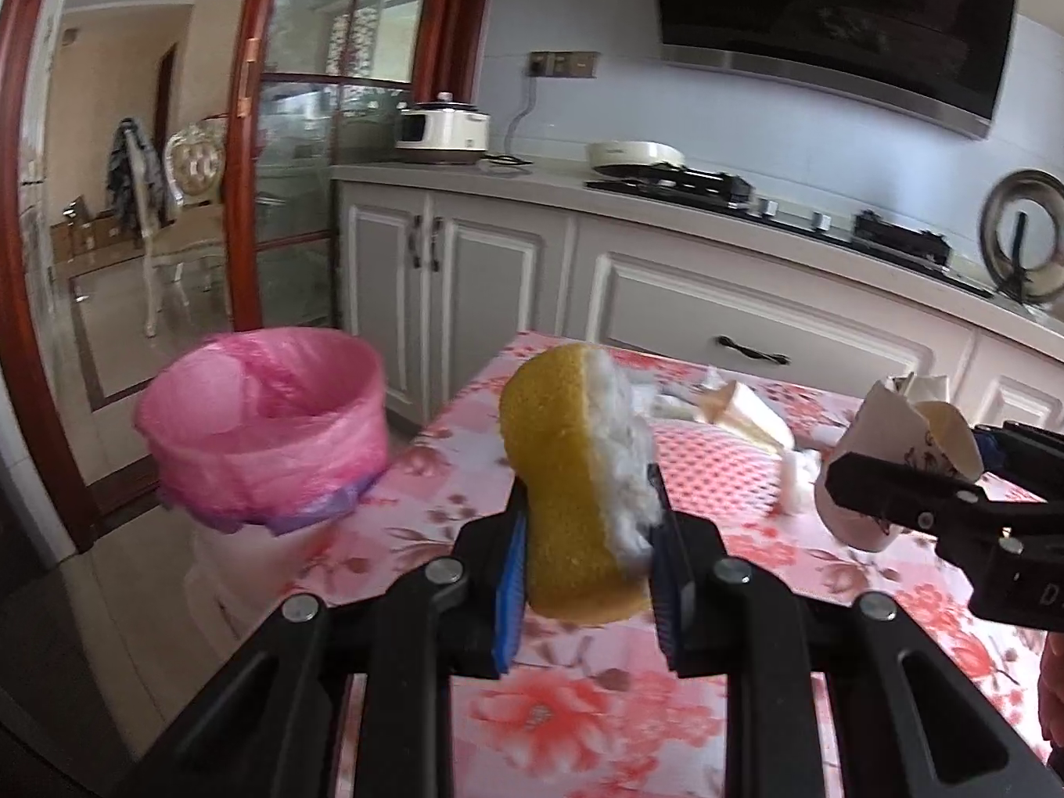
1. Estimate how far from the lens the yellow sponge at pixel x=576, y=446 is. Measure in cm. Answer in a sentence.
The z-distance from the camera to the yellow sponge at pixel x=576, y=446 is 11 centimeters.
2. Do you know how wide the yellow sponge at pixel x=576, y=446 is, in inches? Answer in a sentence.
Width-wise, the yellow sponge at pixel x=576, y=446 comes in at 1 inch.
